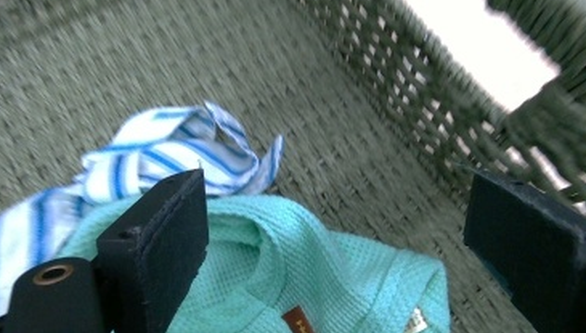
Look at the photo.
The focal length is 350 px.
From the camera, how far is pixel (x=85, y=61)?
The camera is separated from pixel (x=85, y=61) by 210 millimeters.
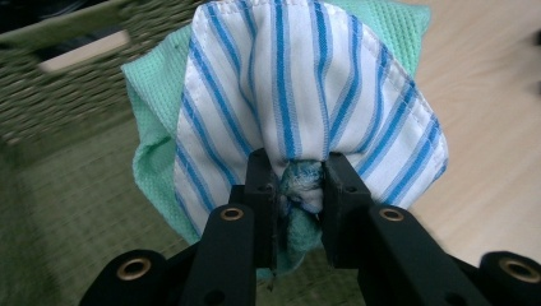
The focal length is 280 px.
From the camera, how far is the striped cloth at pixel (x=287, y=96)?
The camera is separated from the striped cloth at pixel (x=287, y=96) by 91 millimeters.
